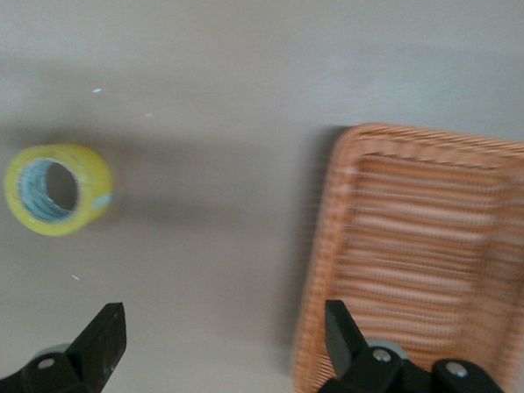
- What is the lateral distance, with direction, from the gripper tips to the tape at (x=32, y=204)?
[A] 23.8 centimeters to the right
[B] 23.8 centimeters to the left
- B
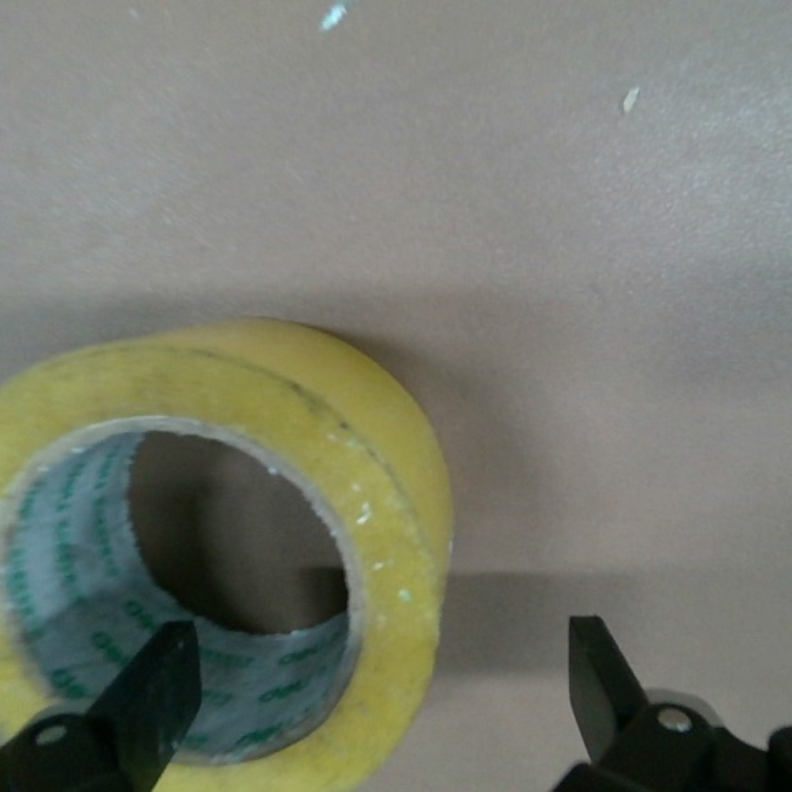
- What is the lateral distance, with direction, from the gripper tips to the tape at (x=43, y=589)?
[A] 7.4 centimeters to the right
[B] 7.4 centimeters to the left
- B
